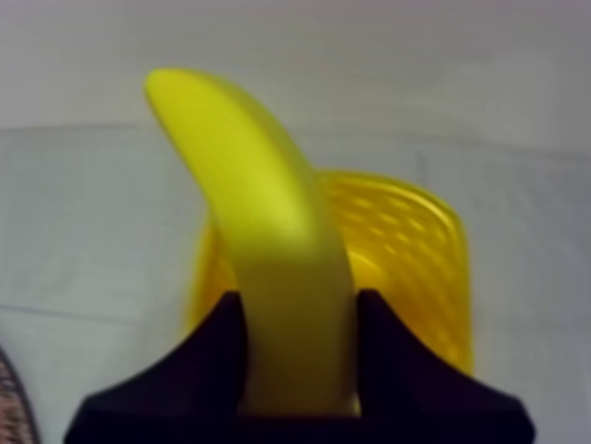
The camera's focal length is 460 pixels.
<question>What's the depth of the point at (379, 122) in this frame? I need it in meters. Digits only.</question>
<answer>0.437</answer>
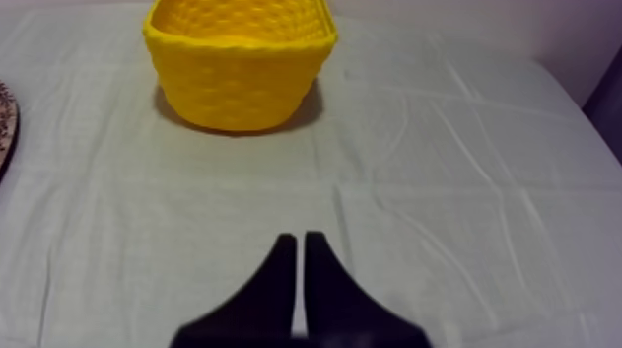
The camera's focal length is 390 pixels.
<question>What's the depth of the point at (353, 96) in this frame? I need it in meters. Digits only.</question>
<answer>0.455</answer>
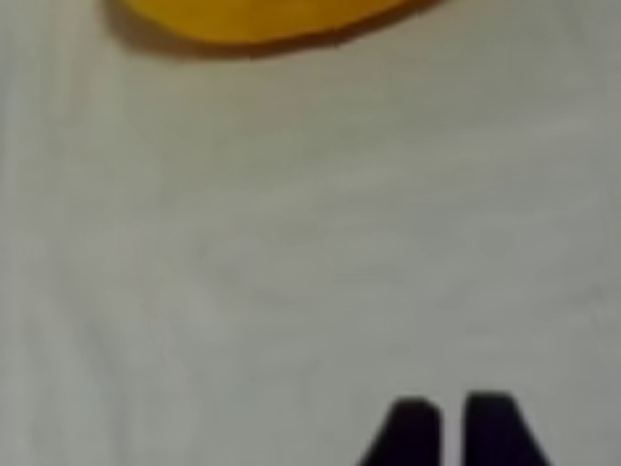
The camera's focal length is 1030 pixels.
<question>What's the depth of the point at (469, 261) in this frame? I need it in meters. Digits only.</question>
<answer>0.301</answer>
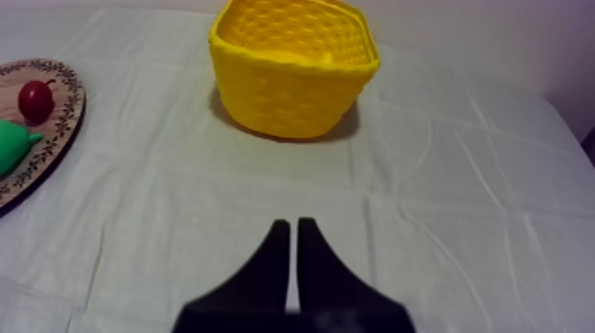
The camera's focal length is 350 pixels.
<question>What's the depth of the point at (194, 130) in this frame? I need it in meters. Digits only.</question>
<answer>0.365</answer>
